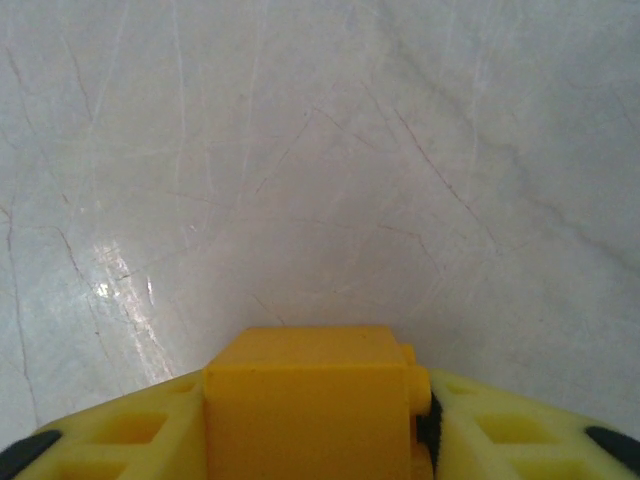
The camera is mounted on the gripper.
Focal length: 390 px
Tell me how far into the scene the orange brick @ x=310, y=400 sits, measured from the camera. Around 0.072 m
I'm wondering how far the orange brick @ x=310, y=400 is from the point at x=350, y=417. Around 0.008 m
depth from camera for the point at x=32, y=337 Around 0.110 m
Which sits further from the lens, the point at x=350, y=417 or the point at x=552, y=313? The point at x=552, y=313
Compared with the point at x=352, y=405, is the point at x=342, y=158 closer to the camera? Nope
